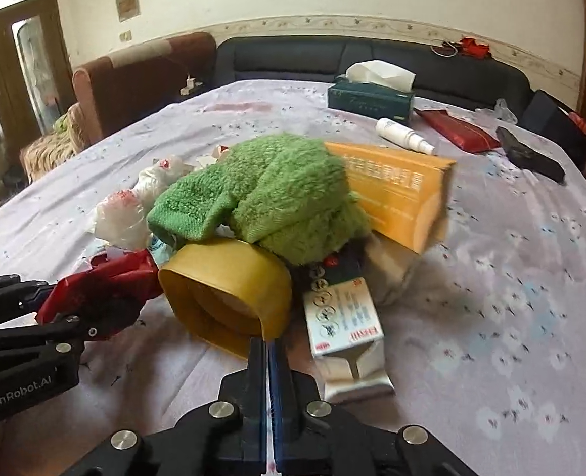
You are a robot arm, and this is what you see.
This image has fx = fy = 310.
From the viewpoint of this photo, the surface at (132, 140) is 18.7 inches away.
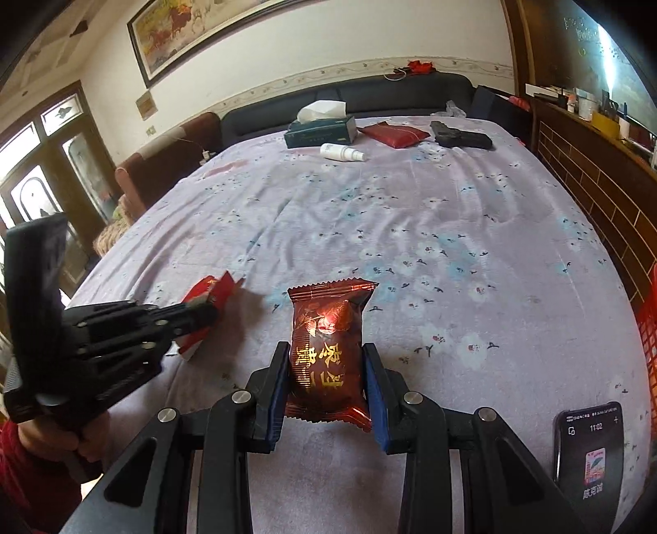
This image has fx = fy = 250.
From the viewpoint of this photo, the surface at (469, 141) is 14.1 inches away.
